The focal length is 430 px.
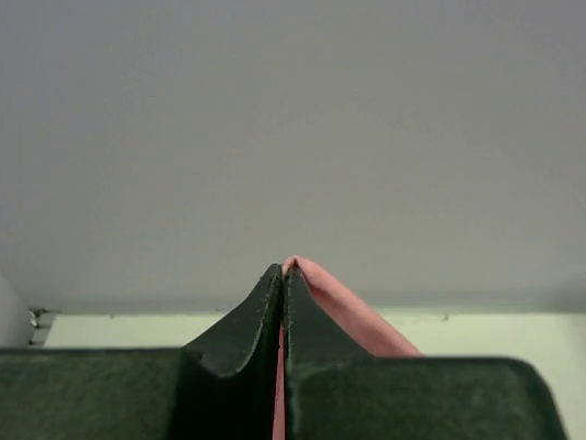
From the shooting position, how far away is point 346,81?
1.535ft

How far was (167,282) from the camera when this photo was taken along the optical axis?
677mm

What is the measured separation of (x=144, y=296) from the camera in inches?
27.47

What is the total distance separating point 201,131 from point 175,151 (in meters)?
0.04

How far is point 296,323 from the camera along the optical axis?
0.10 metres

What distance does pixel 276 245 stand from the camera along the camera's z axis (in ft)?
2.08

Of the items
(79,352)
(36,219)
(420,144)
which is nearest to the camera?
(79,352)

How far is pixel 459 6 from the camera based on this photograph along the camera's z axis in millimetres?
419

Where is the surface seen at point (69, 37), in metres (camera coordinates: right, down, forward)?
(-0.219, -0.179, 0.424)

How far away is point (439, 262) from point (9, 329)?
67.7 centimetres

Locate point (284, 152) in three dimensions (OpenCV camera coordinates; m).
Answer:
(-0.011, -0.083, 0.527)

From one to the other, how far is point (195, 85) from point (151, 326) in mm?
432

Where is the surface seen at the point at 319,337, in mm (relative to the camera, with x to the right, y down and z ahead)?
(5, 24, 87)

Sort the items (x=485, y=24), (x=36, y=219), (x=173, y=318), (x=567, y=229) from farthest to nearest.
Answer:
(x=173, y=318), (x=567, y=229), (x=36, y=219), (x=485, y=24)

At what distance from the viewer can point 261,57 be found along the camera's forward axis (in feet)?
1.46

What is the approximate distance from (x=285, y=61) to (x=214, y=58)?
73 millimetres

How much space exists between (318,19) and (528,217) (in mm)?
428

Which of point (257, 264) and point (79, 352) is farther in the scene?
point (257, 264)

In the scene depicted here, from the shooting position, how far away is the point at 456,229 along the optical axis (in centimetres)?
63.3

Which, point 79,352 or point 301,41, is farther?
point 301,41

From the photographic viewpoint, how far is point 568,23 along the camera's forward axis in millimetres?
435

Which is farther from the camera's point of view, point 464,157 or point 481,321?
point 481,321

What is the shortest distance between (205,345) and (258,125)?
1.440 feet
